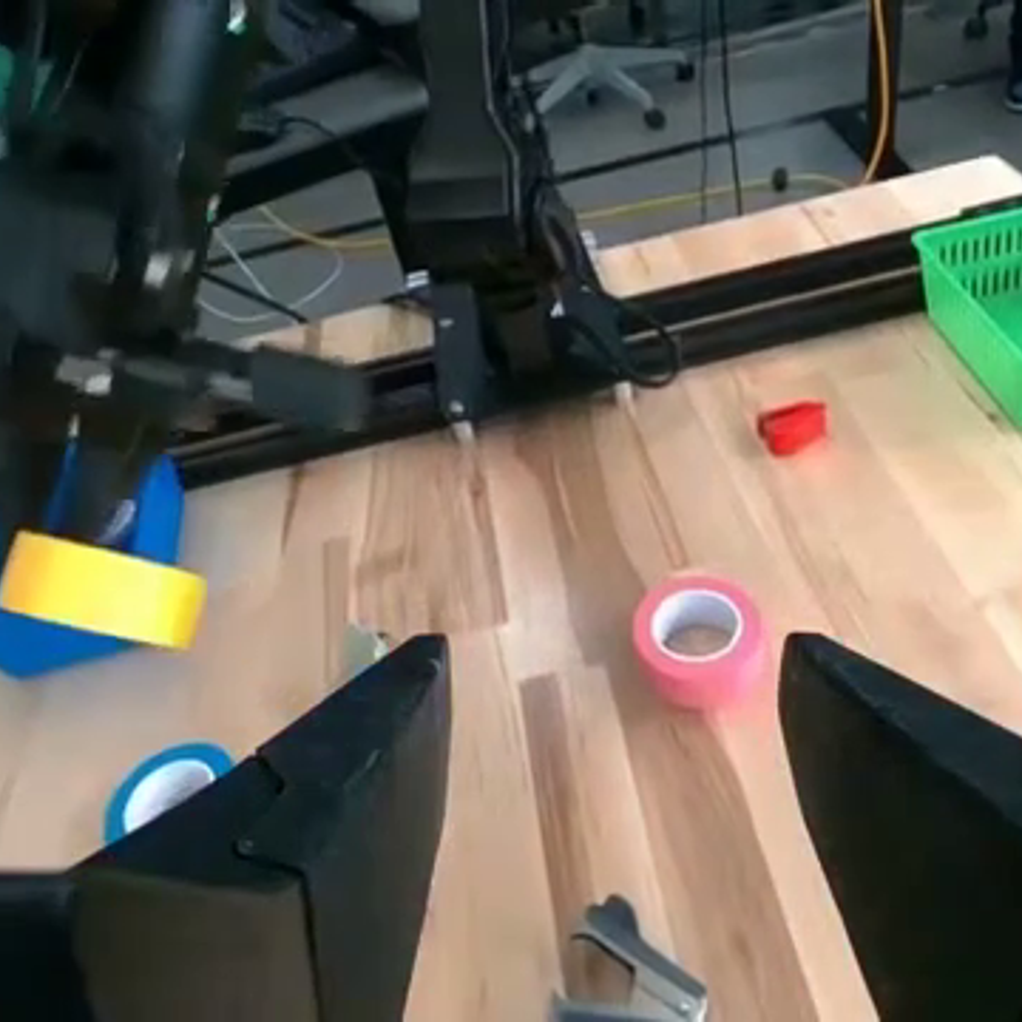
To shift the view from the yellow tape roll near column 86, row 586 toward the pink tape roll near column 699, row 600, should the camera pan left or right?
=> Right.
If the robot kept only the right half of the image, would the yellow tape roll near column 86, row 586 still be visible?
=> No.
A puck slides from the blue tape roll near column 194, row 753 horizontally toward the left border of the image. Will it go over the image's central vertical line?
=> No.
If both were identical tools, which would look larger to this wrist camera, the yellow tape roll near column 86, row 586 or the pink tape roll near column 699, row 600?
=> The yellow tape roll.
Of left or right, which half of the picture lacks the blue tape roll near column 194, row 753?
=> Right.
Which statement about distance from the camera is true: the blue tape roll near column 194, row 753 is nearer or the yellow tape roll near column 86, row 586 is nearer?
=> The yellow tape roll is nearer.
